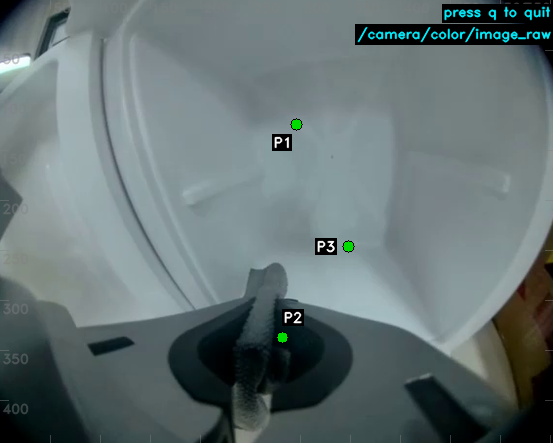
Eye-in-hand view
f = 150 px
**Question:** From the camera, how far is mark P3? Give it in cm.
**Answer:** 22.2

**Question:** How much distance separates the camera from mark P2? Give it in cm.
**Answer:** 7.7

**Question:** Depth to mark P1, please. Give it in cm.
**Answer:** 17.3

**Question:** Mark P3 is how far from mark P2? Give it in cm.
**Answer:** 18.5

